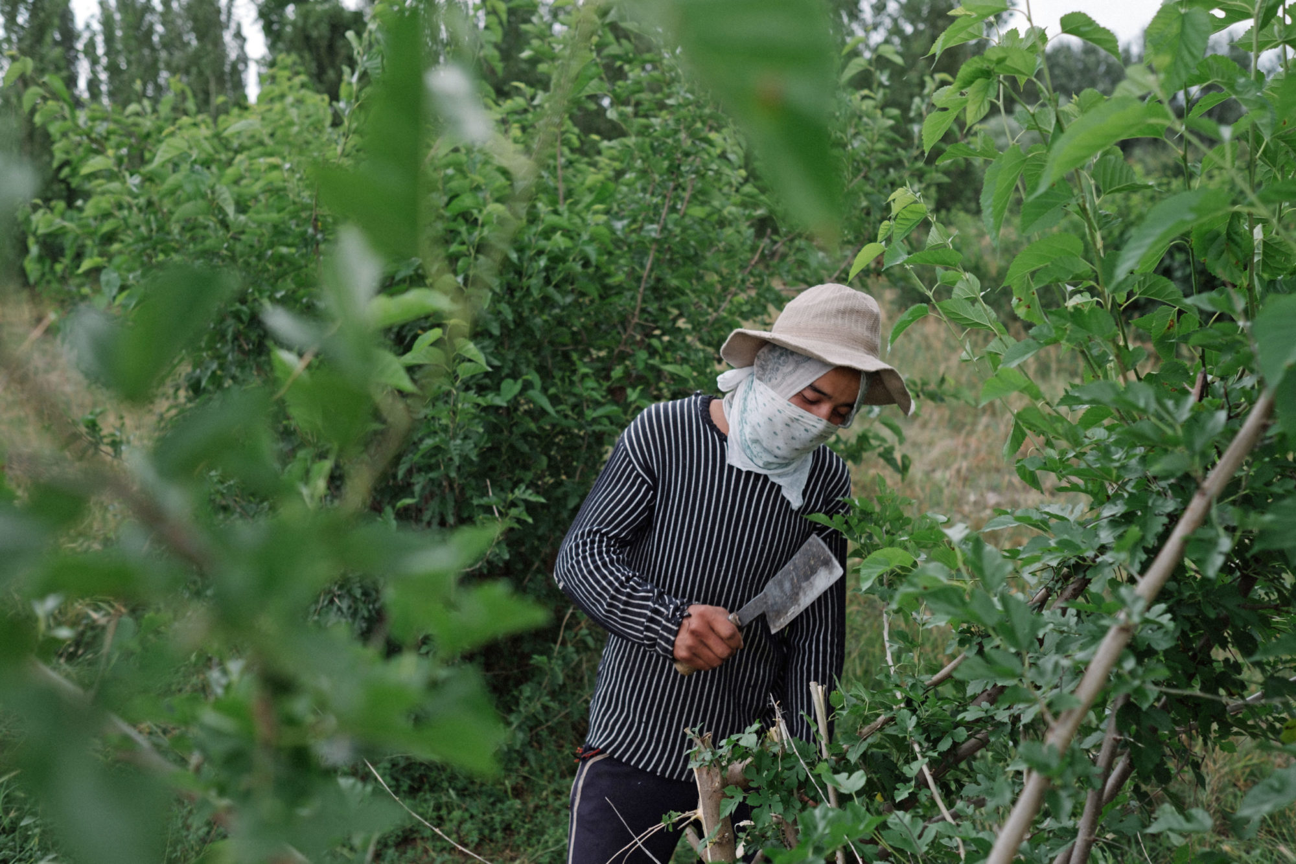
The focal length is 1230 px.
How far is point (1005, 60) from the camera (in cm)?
129.5
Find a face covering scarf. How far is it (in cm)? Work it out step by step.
Position in the image: (776, 417)
Opposite edges: (772, 344), (788, 502)
Span in pixels = sqrt((788 - 772)^2 + (502 - 344)^2) = 159 px
Real span: about 26.0 cm
Depth = focal length * real span / span in pixels = 1230 * 26.0 / 159 = 201.1 cm
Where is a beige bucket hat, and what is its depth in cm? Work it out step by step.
Position in the image: (828, 338)
Opposite edges: (733, 330), (902, 378)
Span in pixels = sqrt((902 - 733)^2 + (378 - 330)^2) = 176 px
Real span: about 29.0 cm
Depth = focal length * real span / span in pixels = 1230 * 29.0 / 176 = 202.7 cm
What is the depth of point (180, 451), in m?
0.740
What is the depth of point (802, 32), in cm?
67.4
